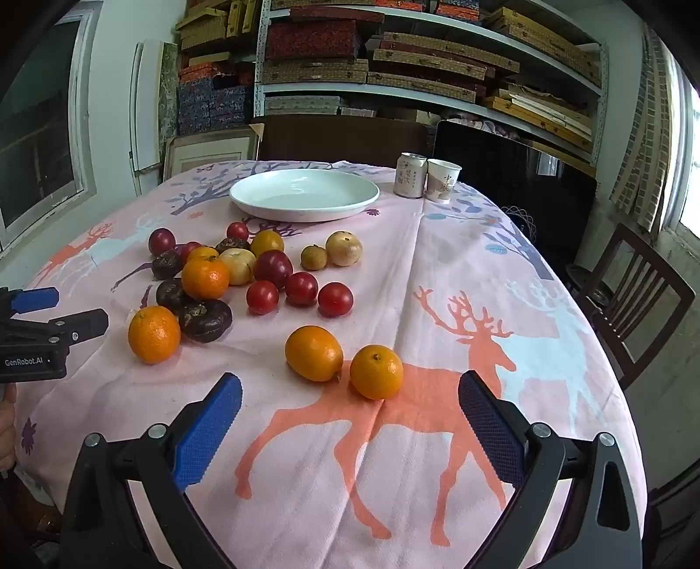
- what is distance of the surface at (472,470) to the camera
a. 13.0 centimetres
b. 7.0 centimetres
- a
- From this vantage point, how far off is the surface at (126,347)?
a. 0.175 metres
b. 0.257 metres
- a
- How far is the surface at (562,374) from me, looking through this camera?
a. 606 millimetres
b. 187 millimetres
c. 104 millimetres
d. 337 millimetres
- b
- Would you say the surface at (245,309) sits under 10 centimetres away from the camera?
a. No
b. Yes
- a
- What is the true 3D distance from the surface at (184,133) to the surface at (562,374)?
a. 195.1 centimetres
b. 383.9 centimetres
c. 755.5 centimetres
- a
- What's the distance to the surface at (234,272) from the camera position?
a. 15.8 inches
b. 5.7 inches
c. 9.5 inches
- c
